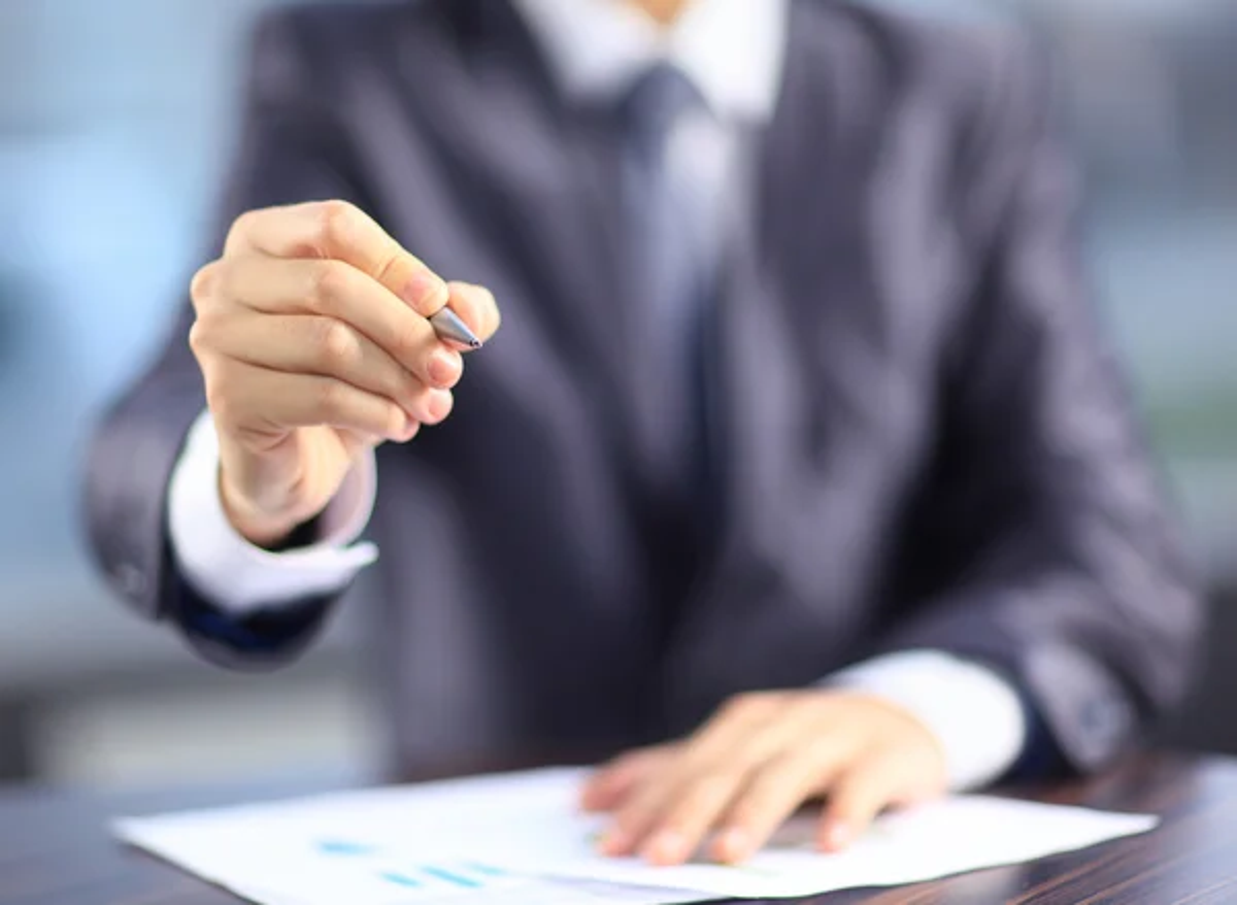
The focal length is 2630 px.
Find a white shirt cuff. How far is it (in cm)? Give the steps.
Position in the image: (246, 561)
Edge pixels: (168, 516), (374, 559)
Apparent size = √((374 − 168)² + (559 − 516)²) = 210 px
Physical size ≈ 8.6 cm
Depth = focal length × physical size ÷ apparent size = 2630 × 8.6 ÷ 210 = 107.7 cm
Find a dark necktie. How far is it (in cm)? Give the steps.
Position in the image: (671, 273)
Edge pixels: (671, 66), (675, 504)
Apparent size = √((675 − 671)² + (504 − 66)²) = 438 px
Physical size ≈ 23.2 cm
Depth = focal length × physical size ÷ apparent size = 2630 × 23.2 ÷ 438 = 139.3 cm
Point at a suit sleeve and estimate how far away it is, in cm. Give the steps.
Position in the image: (1048, 462)
Edge pixels: (1005, 54), (1091, 765)
Apparent size = √((1091 − 1005)² + (765 − 54)²) = 716 px
Physical size ≈ 36.8 cm
Depth = focal length × physical size ÷ apparent size = 2630 × 36.8 ÷ 716 = 135.2 cm
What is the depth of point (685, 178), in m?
1.401
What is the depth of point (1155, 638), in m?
1.249
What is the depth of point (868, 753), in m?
1.020
